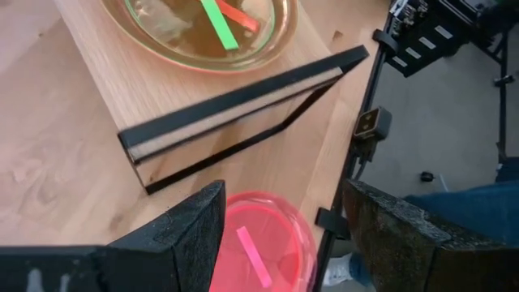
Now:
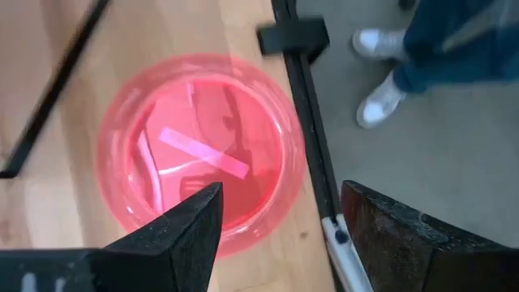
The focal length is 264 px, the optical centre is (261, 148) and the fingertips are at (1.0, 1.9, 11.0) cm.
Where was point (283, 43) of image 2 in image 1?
[327, 224]
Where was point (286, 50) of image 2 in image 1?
[327, 229]
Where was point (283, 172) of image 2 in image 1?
out of view
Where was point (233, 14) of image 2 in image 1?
[313, 190]
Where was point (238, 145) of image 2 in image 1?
[273, 265]
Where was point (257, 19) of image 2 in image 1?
[322, 201]
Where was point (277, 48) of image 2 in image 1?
[323, 225]
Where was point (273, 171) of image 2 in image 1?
out of view
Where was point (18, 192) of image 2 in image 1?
[141, 203]
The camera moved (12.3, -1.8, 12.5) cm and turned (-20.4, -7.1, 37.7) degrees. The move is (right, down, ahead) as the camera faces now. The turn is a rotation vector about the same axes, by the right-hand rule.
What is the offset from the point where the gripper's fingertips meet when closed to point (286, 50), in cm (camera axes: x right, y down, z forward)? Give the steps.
Same point in image 1: (327, 229)
Lens distortion: small
Corrected for the turn = (327, 229) rotated by (20.4, 7.1, -37.7) degrees = (367, 71)
Disparity in x = 367 - 286 = 81 px
Pixels from centre = 367 - 261 = 106 px
Depth = (focal length * move right - pixels from centre * move ahead) / disparity = (264 * 12.3 - 106 * 12.5) / 81 = (3247.2 - 1325) / 81 = 1922.2 / 81 = 23.7 cm
Right of the camera = (x - centre x) * depth / focal length = (286 - 261) * 23.7 / 264 = 2.2 cm
Down from the camera = (y - centre y) * depth / focal length = (50 - 148) * 23.7 / 264 = -8.8 cm
Offset = (right, down, depth) - fingertips = (2.2, -8.8, 23.7) - (1.0, 1.9, 11.0) = (1.2, -10.7, 12.7) cm
If I closed now, would that point be between the fingertips? no
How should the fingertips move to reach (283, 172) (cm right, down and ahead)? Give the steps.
Same point in image 1: out of view, so can't triangulate
Depth ≈ 22.5 cm
Right of the camera = (x - centre x) * depth / focal length = (283 - 261) * 22.5 / 264 = 1.9 cm
Down from the camera = (y - centre y) * depth / focal length = (172 - 148) * 22.5 / 264 = 2.0 cm
Offset = (right, down, depth) - fingertips = (1.9, 2.0, 22.5) - (1.0, 1.9, 11.0) = (0.9, 0.1, 11.5) cm
If I closed now, would that point be between the fingertips? no
